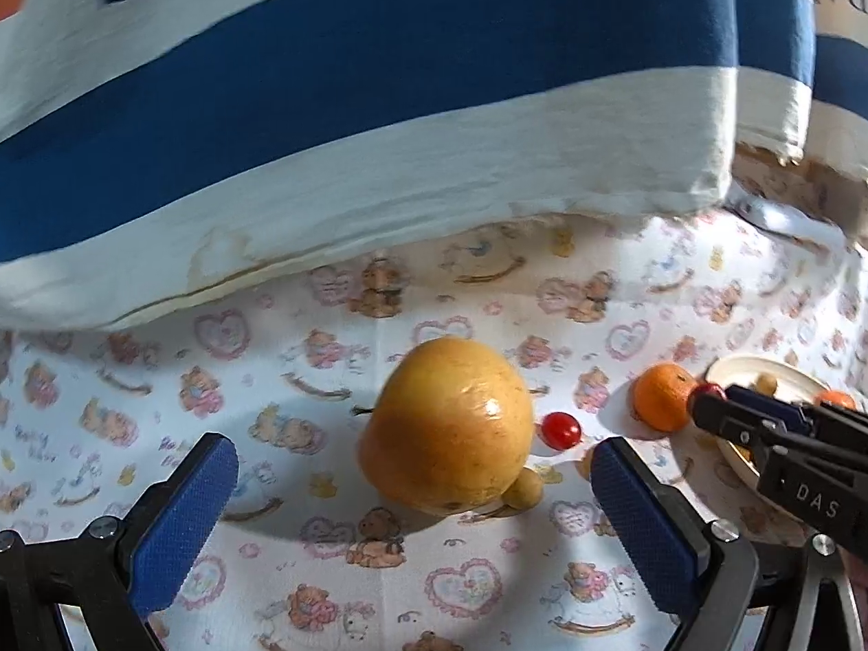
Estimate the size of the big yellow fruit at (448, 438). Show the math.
Actual size: about 8.0 cm
Opposite edges: (417, 508), (489, 347)
Size in the image = sqrt((489 - 417)^2 + (508 - 347)^2) = 176 px
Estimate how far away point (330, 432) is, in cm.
25.0
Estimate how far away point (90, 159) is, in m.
0.129
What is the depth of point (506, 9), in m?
0.116
